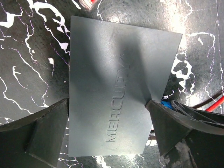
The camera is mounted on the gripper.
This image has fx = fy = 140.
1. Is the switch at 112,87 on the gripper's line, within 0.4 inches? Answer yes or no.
No
